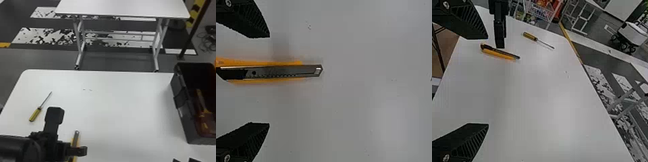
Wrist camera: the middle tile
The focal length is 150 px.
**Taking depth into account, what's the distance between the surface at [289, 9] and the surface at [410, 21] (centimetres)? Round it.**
21 centimetres

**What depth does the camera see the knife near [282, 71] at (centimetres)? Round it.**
21 centimetres

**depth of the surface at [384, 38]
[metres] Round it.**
0.26 metres

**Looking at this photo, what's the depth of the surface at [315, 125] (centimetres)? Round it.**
26 centimetres

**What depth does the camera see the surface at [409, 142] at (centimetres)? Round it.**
31 centimetres

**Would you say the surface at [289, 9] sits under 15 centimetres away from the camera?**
no

